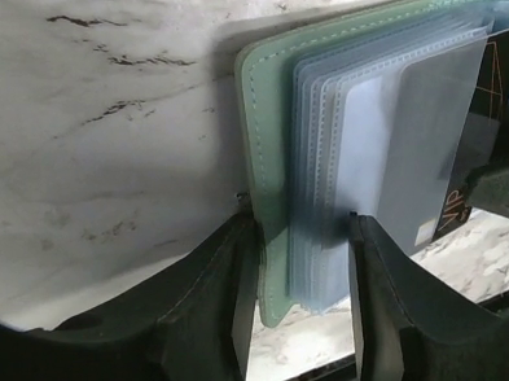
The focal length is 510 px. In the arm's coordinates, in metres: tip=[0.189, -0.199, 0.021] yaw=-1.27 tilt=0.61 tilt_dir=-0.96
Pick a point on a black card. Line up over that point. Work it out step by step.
Black card: at (504, 52)
Going straight down, the gripper lands at: (302, 226)
Error right in the picture: about 0.067 m
Error up in the picture: about 0.039 m
Picture right, in the arm's axes = (cos(yaw), sin(yaw)) = (cos(-1.27), sin(-1.27)) = (0.296, -0.955)
Picture up, in the arm's axes = (-sin(yaw), cos(yaw)) = (0.955, 0.296)
Move = error right * picture right + error up * picture up = 0.067 * (0.296, -0.955) + 0.039 * (0.955, 0.296) = (0.057, -0.052) m
Target = tip + move = (0.189, -0.199) + (0.057, -0.052) = (0.246, -0.251) m
Distance to move = sqrt(0.057^2 + (-0.052)^2) = 0.077 m
Lined up to begin with (within 0.02 m)? 0.077 >= 0.02, so no
